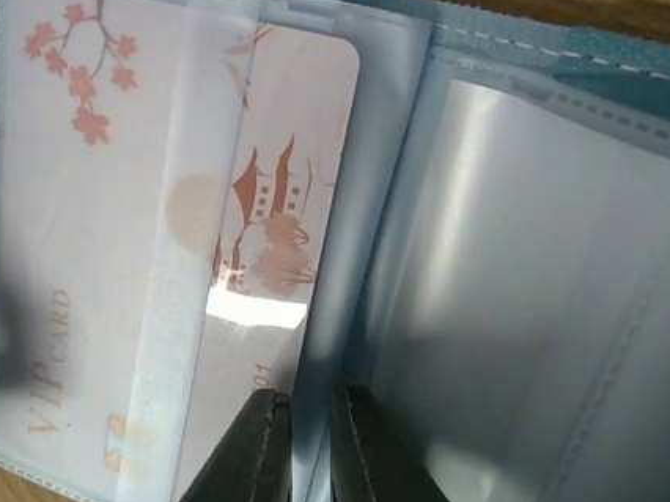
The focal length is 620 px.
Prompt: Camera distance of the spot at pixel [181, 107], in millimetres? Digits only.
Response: 86

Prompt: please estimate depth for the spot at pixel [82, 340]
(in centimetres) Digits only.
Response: 10.3

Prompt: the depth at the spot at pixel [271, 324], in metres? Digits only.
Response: 0.092

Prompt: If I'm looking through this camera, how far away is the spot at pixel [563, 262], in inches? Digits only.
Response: 2.9

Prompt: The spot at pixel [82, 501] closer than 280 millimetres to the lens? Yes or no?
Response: yes

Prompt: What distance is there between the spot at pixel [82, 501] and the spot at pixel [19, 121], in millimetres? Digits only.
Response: 70

